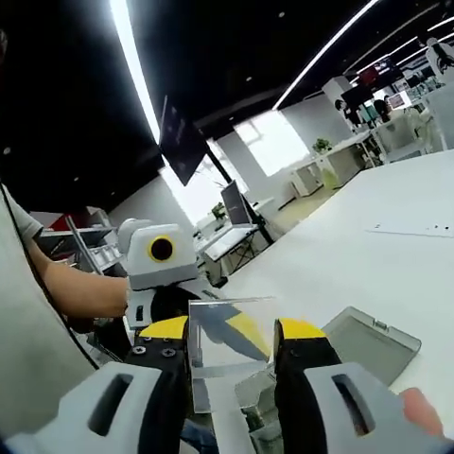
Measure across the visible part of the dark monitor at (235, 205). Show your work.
Real span: about 22.2 cm
Endpoints: (228, 184), (241, 223)
Span in pixels = sqrt((241 - 228)^2 + (223 - 184)^2) = 41 px
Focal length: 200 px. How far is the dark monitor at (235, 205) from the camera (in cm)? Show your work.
Distance from the camera = focal length * real span / span in pixels = 200 * 22.2 / 41 = 108.3 cm
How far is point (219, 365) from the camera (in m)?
0.10
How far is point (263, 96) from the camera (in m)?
3.87
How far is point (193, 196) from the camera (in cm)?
446.4
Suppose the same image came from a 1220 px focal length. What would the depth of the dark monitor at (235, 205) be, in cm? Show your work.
Distance from the camera = focal length * real span / span in pixels = 1220 * 22.2 / 41 = 660.6 cm
